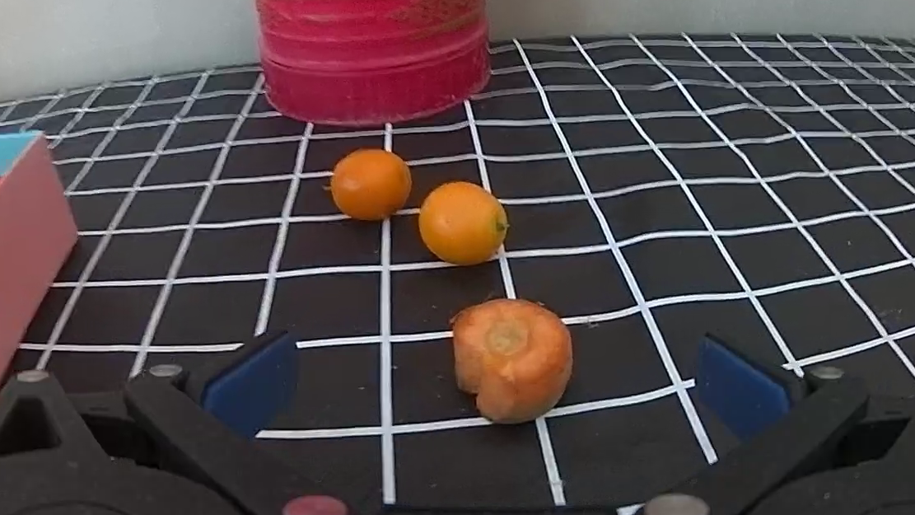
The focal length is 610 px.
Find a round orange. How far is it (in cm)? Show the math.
Location: (464, 224)
Opposite edges: (425, 199), (498, 248)
Size in the image = √((498 - 425)² + (248 - 199)²) = 88 px
Actual size ≈ 3.3 cm
Depth = focal length · actual size / size in the image = 610 · 3.3 / 88 = 22.9 cm
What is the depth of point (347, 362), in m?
0.193
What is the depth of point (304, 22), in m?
0.315
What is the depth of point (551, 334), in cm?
17.4
